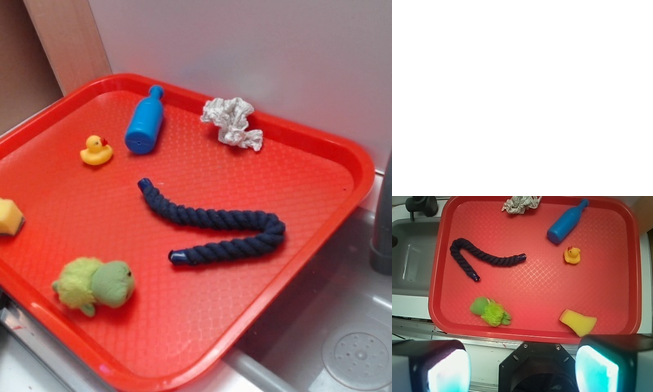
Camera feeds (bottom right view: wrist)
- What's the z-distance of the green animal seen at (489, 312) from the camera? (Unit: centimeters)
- about 25.4cm
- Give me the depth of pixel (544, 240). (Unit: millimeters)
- about 297mm
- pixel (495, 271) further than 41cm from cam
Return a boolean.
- false
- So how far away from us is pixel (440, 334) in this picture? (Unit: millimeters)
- about 279mm
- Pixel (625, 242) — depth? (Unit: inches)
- about 11.7in
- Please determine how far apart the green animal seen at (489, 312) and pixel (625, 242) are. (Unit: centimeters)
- about 31.0cm
